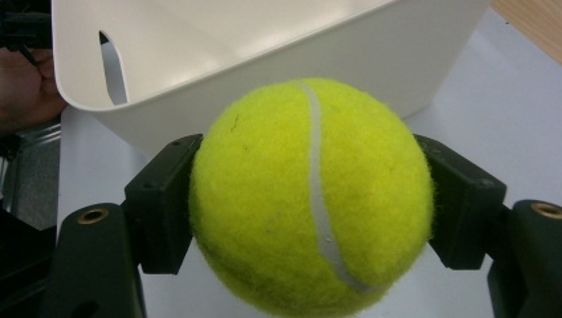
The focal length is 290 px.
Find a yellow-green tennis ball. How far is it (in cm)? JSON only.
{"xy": [310, 203], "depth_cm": 6.4}
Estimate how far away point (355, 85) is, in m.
0.177
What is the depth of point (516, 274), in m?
0.064
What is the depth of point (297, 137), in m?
0.067
